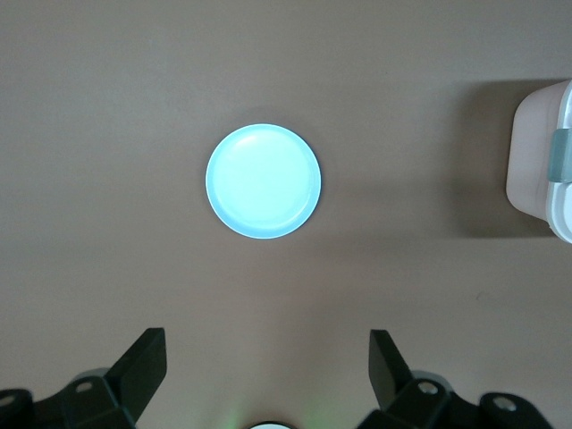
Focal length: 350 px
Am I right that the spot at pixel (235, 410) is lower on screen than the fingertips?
yes
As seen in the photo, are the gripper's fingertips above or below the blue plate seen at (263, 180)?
below
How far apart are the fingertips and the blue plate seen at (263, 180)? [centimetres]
about 42.9 centimetres
